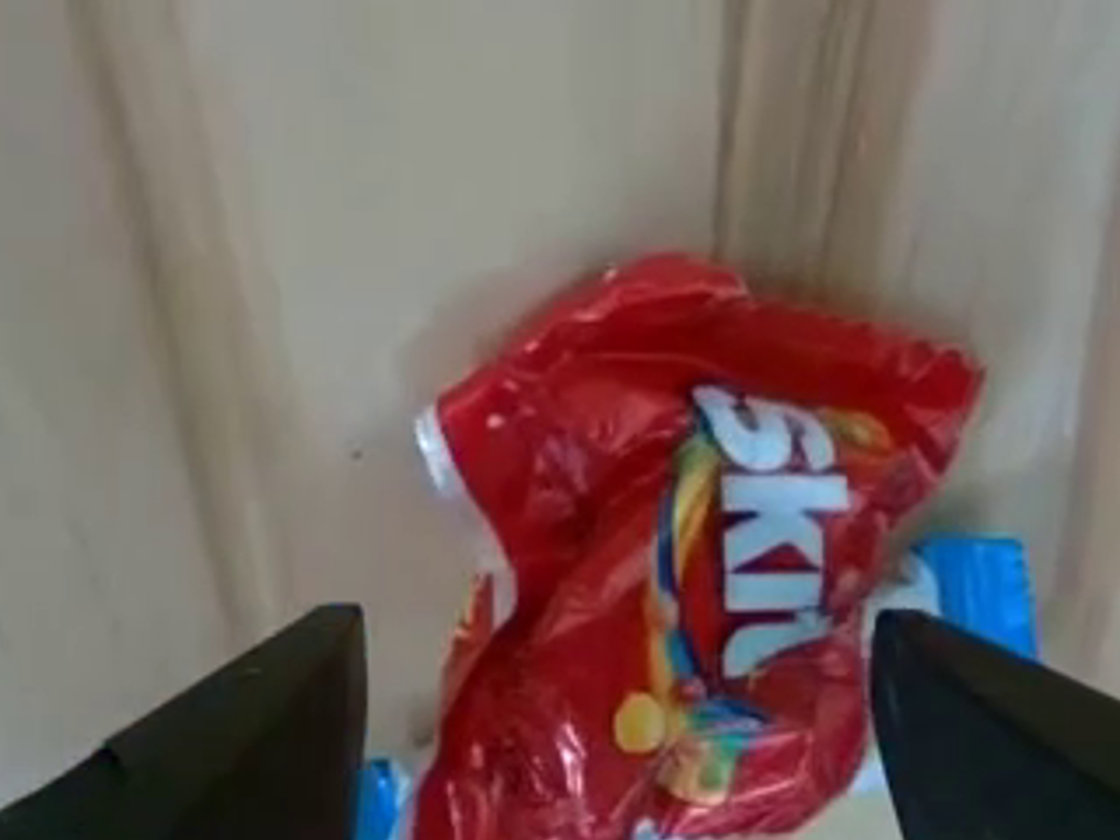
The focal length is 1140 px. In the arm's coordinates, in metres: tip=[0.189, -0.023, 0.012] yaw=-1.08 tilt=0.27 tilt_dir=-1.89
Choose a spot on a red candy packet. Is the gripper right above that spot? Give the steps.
Red candy packet: at (701, 432)
Going straight down, the gripper lands at: (625, 656)
Error right in the picture ≈ 0.009 m
Error up in the picture ≈ 0.018 m
Picture right, in the arm's axes = (cos(yaw), sin(yaw)) = (cos(-1.08), sin(-1.08)) = (0.471, -0.882)
Picture up, in the arm's axes = (-sin(yaw), cos(yaw)) = (0.882, 0.471)
Move = error right × picture right + error up × picture up = 0.009 × (0.471, -0.882) + 0.018 × (0.882, 0.471) = (0.020, 0.001) m
New position = tip + move = (0.189, -0.023) + (0.020, 0.001) = (0.209, -0.022) m
Length of the move = √(0.020² + 0.001²) = 0.02002 m
Lined up (within 0.02 m)? 0.02002 ≥ 0.02, so no
